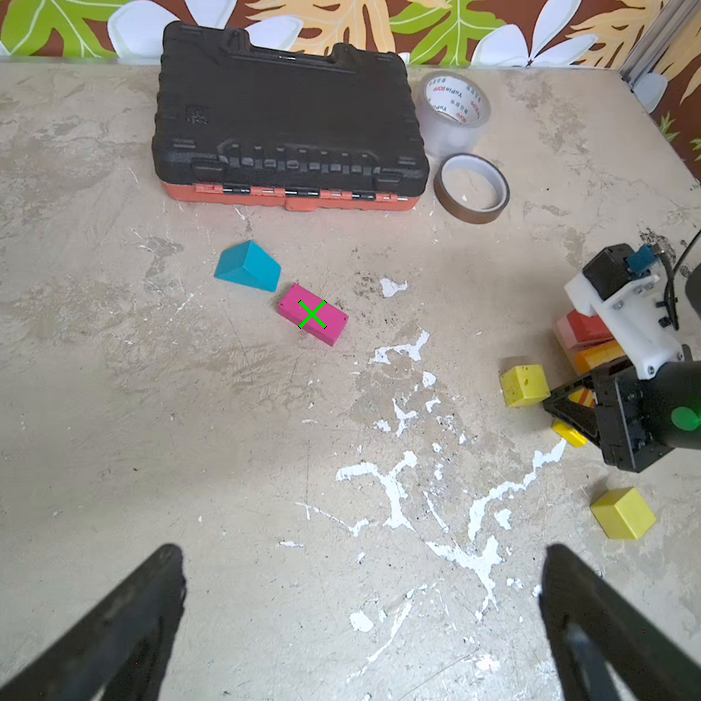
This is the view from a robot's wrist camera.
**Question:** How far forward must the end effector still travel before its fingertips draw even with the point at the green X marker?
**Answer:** About 27.3cm.

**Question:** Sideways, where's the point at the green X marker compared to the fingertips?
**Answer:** Best guess: 4.2cm to the left.

